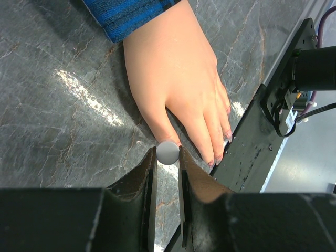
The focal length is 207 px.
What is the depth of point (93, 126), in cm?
15.0
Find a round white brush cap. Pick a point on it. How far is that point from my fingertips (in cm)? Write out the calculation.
Where the fingertips would meet: at (168, 152), depth ≈ 14.9 cm
Round white brush cap: at (168, 152), depth ≈ 13.7 cm
Forward = object depth − fingertip depth = 13.7 − 14.9 = -1.2 cm
Right of the fingertips ≈ 0.0 cm
Down from the fingertips ≈ -0.1 cm
Total distance = √(forward² + right² + down²) = √((-1.2)² + 0.0² + (-0.1)²) = 1.2 cm
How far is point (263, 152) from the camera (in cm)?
30.5
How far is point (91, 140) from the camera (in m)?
0.150
